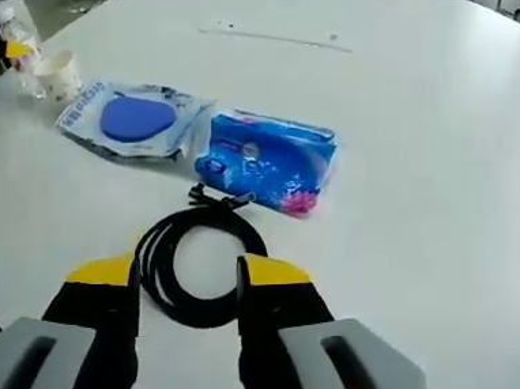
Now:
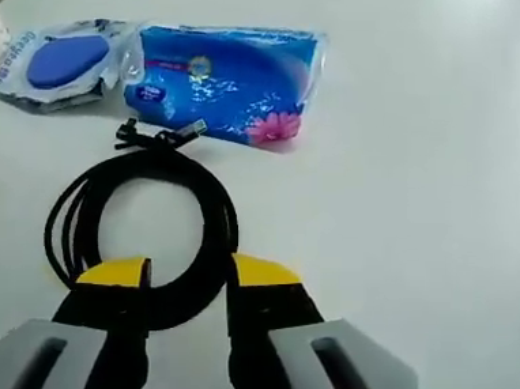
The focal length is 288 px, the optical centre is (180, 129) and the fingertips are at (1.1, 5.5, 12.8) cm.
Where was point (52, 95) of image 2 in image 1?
[128, 150]
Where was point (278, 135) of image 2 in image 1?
[301, 207]
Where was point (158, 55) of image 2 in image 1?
[221, 137]
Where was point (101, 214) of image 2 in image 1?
[174, 252]
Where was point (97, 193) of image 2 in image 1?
[172, 236]
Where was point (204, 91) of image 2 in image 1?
[254, 169]
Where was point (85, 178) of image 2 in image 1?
[167, 225]
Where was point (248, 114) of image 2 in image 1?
[283, 190]
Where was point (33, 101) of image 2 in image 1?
[110, 150]
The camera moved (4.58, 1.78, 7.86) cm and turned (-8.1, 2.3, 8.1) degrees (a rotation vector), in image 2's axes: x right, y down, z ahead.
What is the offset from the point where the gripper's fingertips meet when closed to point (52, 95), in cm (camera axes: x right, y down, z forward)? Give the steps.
Same point in image 1: (128, 150)
Lens distortion: too large to triangulate
Depth: about 24.0 cm
Right of the camera: about -11.6 cm
Down from the camera: about -3.0 cm
From the fingertips = (right, down, depth) - fingertips = (-11.6, -3.0, 24.0) - (1.1, 5.5, 12.8) = (-12.7, -8.5, 11.2) cm
If I closed now, would that point be between the fingertips? no
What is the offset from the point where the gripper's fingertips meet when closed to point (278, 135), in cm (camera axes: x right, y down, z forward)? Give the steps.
Same point in image 1: (301, 207)
Lens distortion: too large to triangulate
Depth: about 16.4 cm
Right of the camera: about 5.8 cm
Down from the camera: about 0.3 cm
From the fingertips = (right, down, depth) - fingertips = (5.8, 0.3, 16.4) - (1.1, 5.5, 12.8) = (4.7, -5.2, 3.6) cm
If I closed now, would that point be between the fingertips? no
